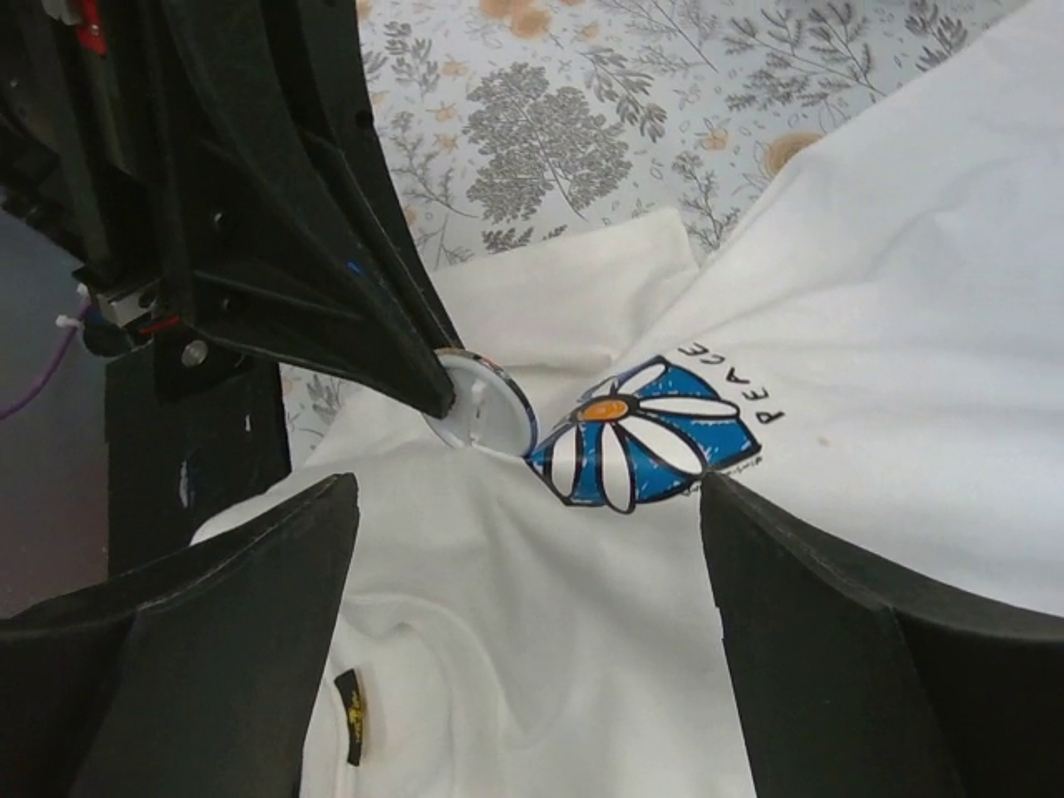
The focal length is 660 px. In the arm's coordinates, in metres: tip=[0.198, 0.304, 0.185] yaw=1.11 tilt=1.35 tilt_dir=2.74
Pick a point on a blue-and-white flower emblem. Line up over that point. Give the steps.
Blue-and-white flower emblem: at (649, 431)
Going straight down, the gripper lands at: (622, 608)
Offset right in the picture ≈ 0.025 m
Offset up in the picture ≈ 0.035 m
Picture right, in the arm's axes = (cos(yaw), sin(yaw)) = (cos(1.11), sin(1.11)) = (0.445, 0.896)
Picture up, in the arm's axes = (-sin(yaw), cos(yaw)) = (-0.896, 0.445)
Move = offset right * picture right + offset up * picture up = 0.025 * (0.445, 0.896) + 0.035 * (-0.896, 0.445) = (-0.020, 0.038) m
New position = tip + move = (0.198, 0.304) + (-0.020, 0.038) = (0.178, 0.342) m
Length of the move = sqrt((-0.020)^2 + 0.038^2) = 0.043 m
Lined up to begin with (within 0.02 m)? 0.043 >= 0.02, so no
